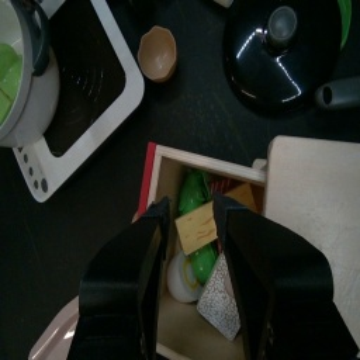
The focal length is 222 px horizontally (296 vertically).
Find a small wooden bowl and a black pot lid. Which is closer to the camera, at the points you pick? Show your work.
Small wooden bowl: at (159, 54), depth ~ 25.4 cm
Black pot lid: at (281, 57), depth ~ 21.9 cm
Compare the depths: 21.9 < 25.4
Closer to the camera: black pot lid
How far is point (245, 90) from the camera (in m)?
0.234
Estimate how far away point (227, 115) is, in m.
0.252
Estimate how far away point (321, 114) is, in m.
0.232
